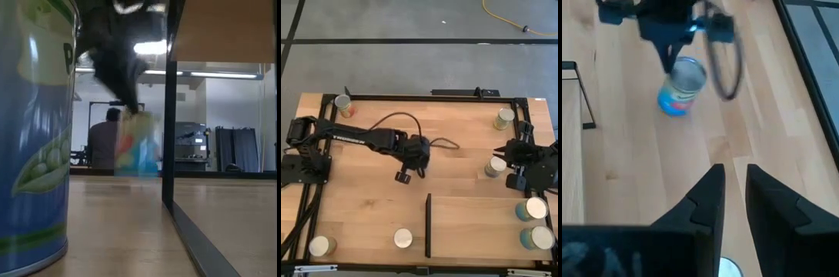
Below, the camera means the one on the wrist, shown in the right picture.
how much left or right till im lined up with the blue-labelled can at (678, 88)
6.1 cm left

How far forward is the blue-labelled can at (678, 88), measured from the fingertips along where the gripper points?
32.4 cm

